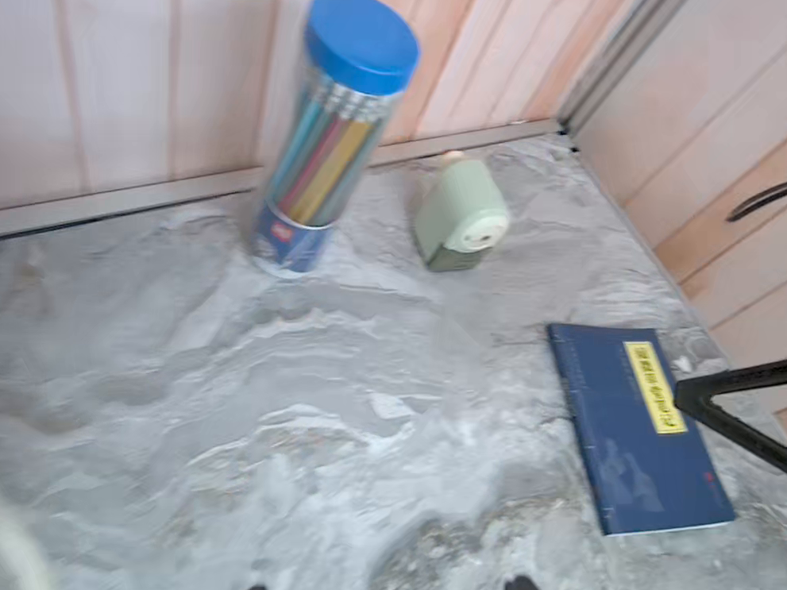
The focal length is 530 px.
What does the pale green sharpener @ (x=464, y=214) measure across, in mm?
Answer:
About 77 mm, judging by the image.
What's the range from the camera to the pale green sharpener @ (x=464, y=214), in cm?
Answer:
Around 44.4 cm.
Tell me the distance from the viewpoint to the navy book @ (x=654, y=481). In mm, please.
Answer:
Approximately 467 mm.
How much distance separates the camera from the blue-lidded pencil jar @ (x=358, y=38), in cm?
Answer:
The camera is 28.8 cm from the blue-lidded pencil jar @ (x=358, y=38).
